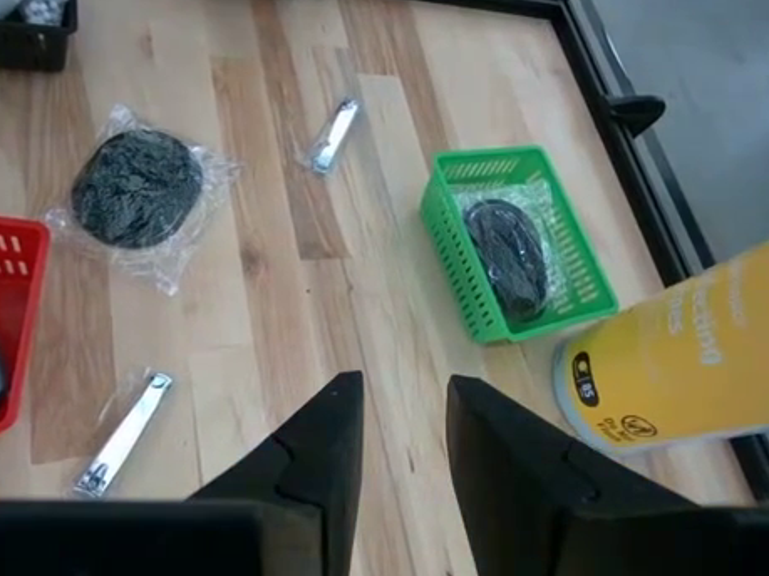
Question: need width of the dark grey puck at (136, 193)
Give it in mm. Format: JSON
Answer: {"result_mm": 73}

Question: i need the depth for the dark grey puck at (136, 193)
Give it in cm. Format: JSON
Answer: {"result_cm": 37.3}

